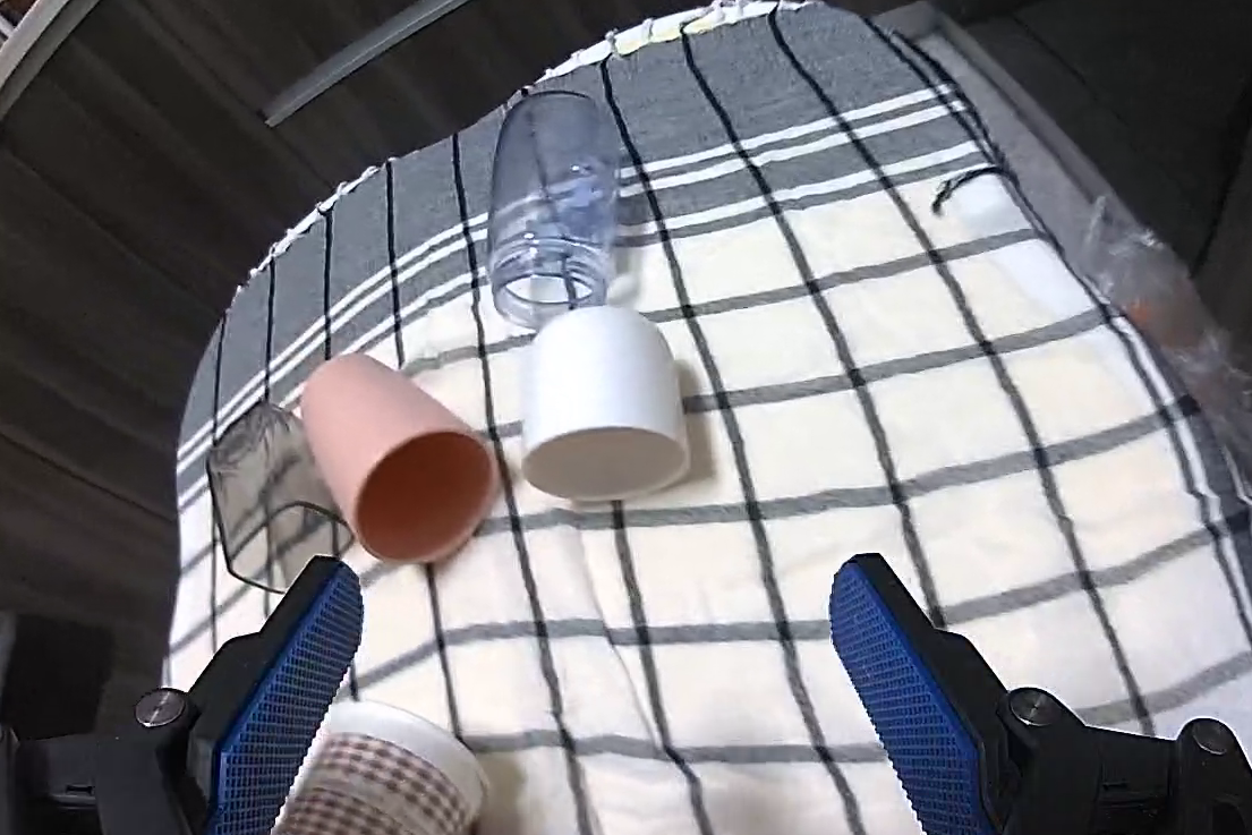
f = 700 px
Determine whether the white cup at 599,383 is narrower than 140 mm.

Yes

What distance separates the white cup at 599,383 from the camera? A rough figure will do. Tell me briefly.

Estimated at 263 mm.

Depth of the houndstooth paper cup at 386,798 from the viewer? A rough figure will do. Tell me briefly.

204 mm from the camera.

